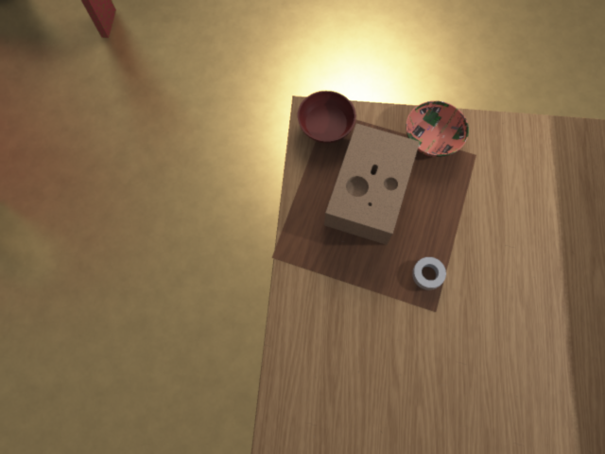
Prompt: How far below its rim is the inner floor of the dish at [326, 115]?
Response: roughly 2.9 centimetres

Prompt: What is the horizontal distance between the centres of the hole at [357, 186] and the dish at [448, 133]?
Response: roughly 22.2 centimetres

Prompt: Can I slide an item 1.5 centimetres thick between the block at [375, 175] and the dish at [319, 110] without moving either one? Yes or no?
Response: no

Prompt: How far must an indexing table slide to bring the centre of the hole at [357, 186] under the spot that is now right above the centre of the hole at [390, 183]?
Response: roughly 6.3 centimetres

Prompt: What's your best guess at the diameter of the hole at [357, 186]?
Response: roughly 4.2 centimetres

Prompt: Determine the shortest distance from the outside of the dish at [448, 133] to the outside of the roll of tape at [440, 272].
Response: roughly 20.6 centimetres

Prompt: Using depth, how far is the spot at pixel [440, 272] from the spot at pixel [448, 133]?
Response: roughly 30.6 centimetres

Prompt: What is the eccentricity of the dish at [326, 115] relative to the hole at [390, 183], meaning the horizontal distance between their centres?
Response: roughly 20.4 centimetres

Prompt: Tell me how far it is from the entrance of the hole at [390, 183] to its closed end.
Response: roughly 1.1 centimetres

